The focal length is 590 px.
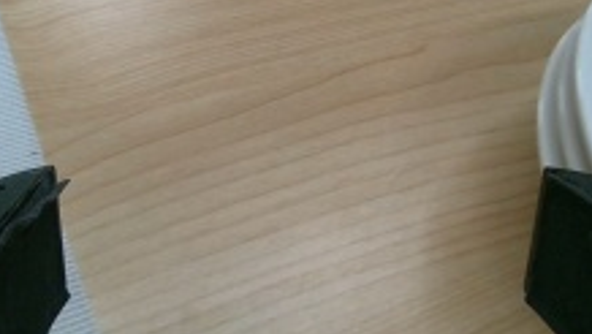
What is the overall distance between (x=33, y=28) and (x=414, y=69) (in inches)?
5.52

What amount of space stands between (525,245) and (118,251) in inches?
4.96

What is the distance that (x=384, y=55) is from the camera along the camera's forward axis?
0.23m

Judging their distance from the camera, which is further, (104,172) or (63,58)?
(63,58)

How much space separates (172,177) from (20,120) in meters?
0.05

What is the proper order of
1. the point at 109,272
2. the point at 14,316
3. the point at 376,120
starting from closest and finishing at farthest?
1. the point at 14,316
2. the point at 109,272
3. the point at 376,120

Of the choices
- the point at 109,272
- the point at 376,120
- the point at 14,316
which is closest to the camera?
the point at 14,316

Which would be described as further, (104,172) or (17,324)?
(104,172)

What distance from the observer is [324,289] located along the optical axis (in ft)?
0.56

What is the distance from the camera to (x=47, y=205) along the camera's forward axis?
8.3 centimetres

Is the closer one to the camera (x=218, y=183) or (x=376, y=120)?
(x=218, y=183)

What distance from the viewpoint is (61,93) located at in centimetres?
18.7

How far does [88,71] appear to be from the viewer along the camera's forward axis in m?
0.20

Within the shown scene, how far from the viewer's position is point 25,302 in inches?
3.05

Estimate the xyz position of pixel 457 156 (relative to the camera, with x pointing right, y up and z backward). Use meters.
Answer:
(0.055, 0.004, -0.208)

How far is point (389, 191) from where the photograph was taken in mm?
194

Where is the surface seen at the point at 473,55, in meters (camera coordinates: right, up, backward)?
(0.070, 0.044, -0.241)

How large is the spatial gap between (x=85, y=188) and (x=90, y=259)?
0.076ft

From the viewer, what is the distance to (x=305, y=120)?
0.20 m

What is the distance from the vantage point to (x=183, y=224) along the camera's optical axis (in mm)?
171

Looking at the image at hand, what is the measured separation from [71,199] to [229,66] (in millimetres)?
75

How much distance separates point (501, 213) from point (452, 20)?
0.09 meters

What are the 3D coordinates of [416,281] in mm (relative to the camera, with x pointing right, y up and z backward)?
(35, -34, -177)
